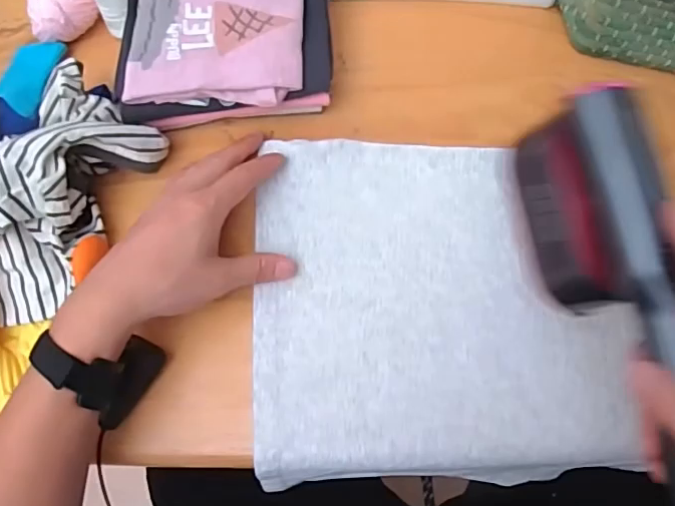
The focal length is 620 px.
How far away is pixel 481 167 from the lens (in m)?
0.494

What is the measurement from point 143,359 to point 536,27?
0.446 meters

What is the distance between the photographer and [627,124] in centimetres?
30.7

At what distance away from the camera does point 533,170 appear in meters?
0.346

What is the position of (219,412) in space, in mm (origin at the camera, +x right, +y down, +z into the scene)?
(-88, 117, 444)

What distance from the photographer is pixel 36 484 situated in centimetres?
33.7

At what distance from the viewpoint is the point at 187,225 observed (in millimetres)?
412

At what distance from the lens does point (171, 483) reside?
54.3 centimetres

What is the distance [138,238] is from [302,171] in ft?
0.501

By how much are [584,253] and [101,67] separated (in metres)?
0.449

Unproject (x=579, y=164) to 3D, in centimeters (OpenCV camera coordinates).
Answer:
(13.0, -5.2, 31.8)

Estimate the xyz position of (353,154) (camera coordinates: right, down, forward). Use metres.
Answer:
(0.012, -0.081, 0.503)

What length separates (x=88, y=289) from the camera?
39.0 centimetres

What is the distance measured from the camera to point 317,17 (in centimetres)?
48.4

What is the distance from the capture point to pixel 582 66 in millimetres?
521
